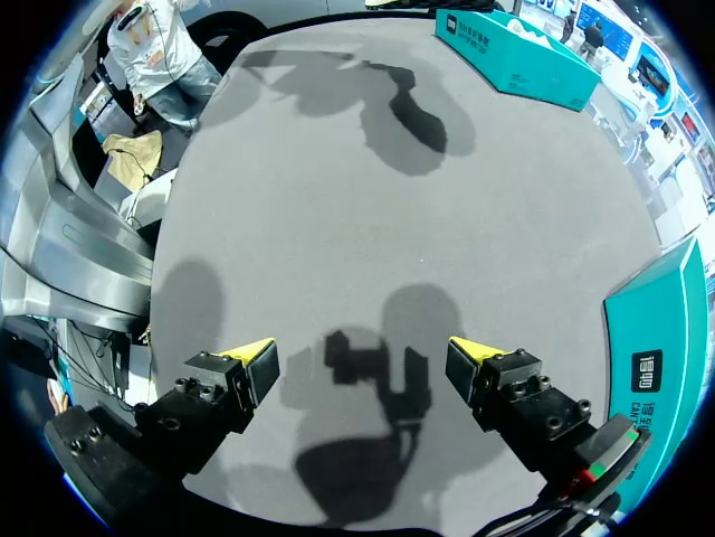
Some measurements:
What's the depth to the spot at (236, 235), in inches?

9.9

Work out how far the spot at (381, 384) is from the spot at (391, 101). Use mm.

381

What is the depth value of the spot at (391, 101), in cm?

31.3

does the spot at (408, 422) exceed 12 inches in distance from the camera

no

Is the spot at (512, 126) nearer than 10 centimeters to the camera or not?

no

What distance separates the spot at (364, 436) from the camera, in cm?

17.3

